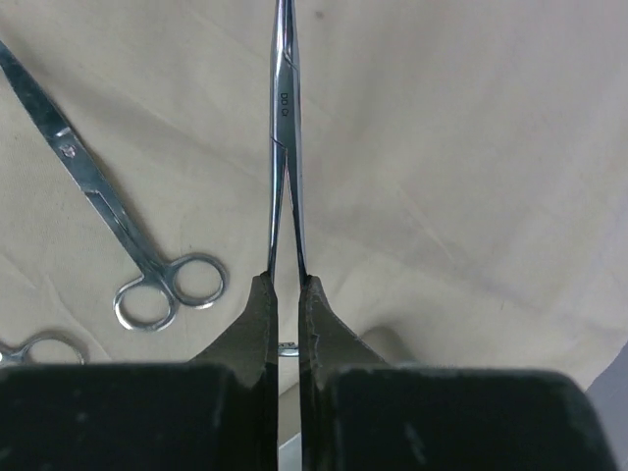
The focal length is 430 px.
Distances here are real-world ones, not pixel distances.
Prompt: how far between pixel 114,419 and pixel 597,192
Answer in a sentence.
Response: The estimated distance from pixel 597,192 to pixel 114,419 is 11.2 inches.

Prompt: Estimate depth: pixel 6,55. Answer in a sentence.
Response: The range from the camera to pixel 6,55 is 5.4 inches.

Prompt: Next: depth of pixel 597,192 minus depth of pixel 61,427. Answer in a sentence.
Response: How much farther pixel 597,192 is than pixel 61,427 from the camera: 8.7 inches.

